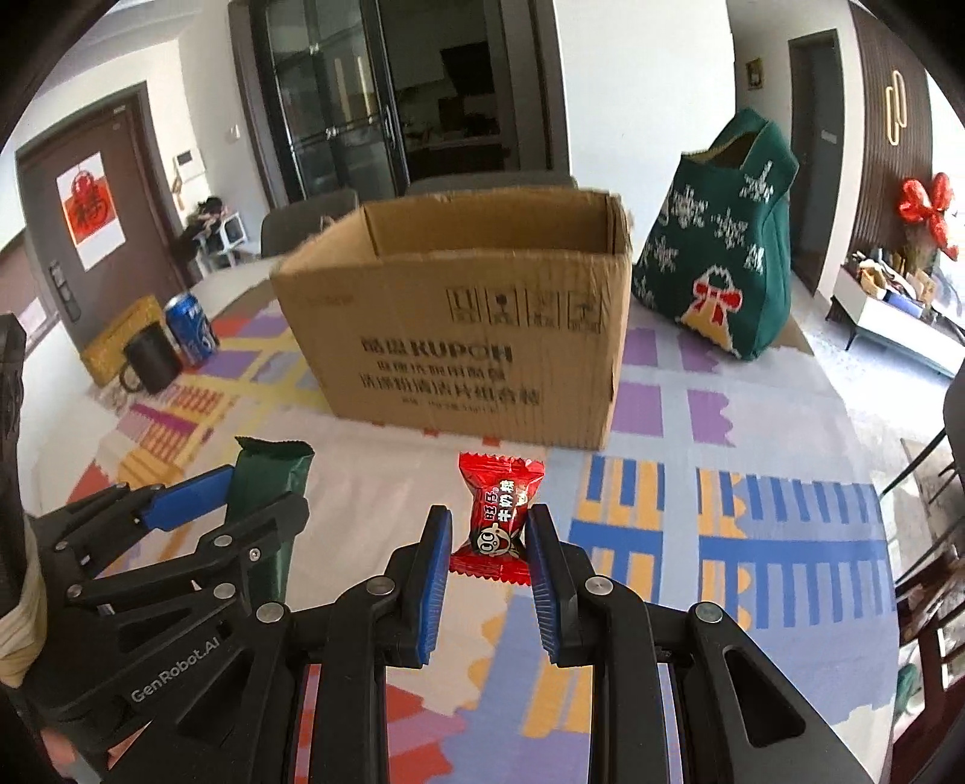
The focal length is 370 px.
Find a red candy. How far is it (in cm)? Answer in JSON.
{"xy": [499, 516], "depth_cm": 11.2}
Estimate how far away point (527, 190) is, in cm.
26.4
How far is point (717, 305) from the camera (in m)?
0.288
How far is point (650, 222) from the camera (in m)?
1.152
